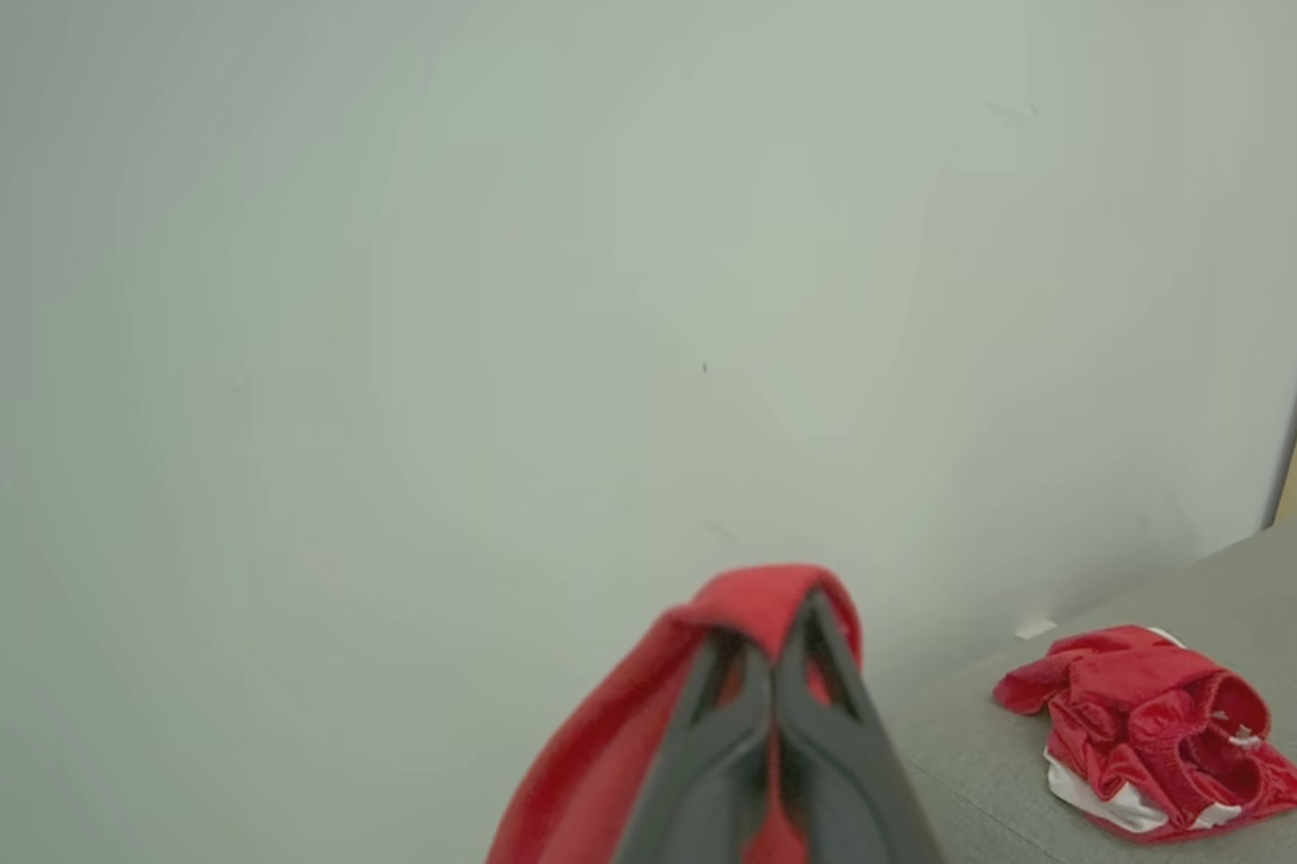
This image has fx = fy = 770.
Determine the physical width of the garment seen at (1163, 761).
15.3cm
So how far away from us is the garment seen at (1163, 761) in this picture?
51.1cm
